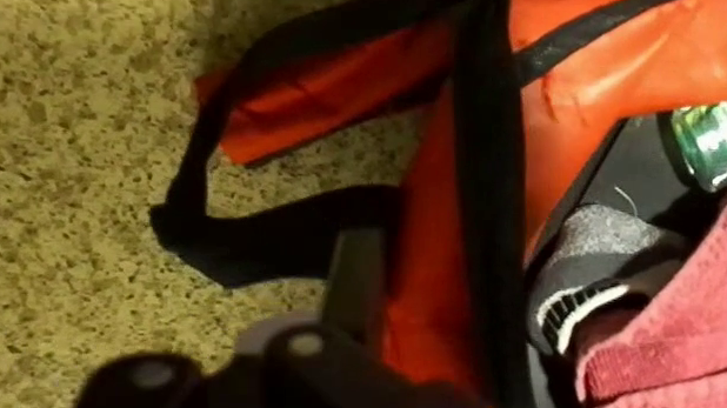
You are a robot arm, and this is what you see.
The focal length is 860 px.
### Is the surface at (67, 388) nearer the camera than the surface at (309, 55), or is it the reverse?
The surface at (309, 55).

### What's the distance to the surface at (348, 67) from the camera position (m)? A rough figure will do.
0.34 m.

### How far is the surface at (546, 173) from me, looking through this camera (m)? A rough figure will do.
0.31 m.

### For my depth test, please say which of the surface at (262, 314) and the surface at (453, 362) is the farther object.
The surface at (262, 314).

### Compute the depth of the surface at (700, 129) in camera coordinates. Answer in m. A rough figure will do.
0.32 m.

